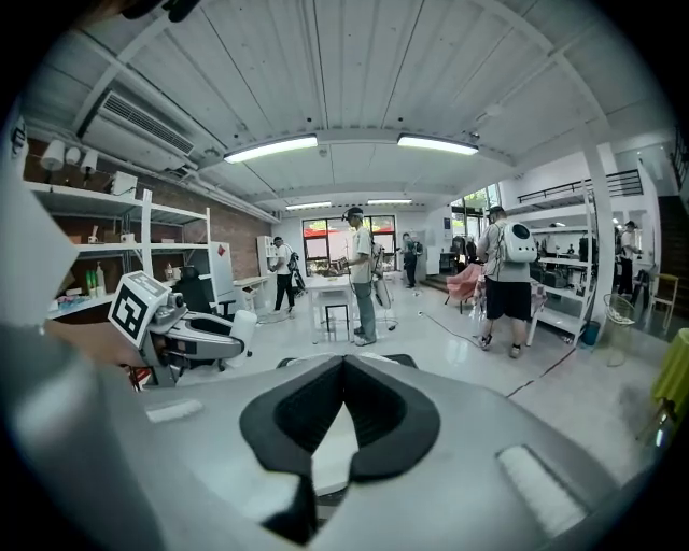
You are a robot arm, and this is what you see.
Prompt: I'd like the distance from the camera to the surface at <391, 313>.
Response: Somewhere near 2897 millimeters.

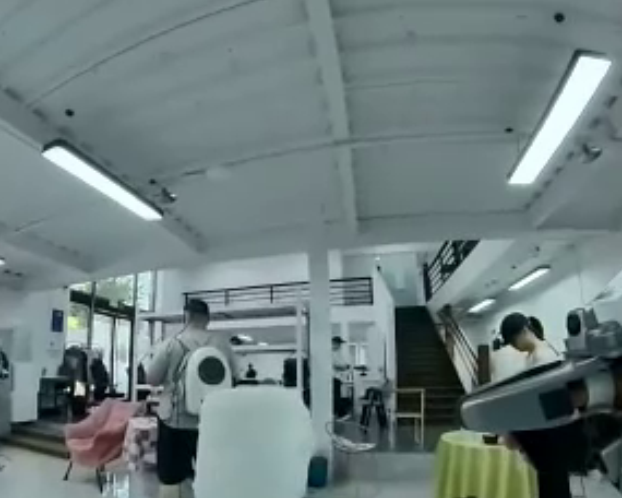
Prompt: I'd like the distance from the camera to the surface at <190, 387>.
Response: Somewhere near 1657 millimeters.

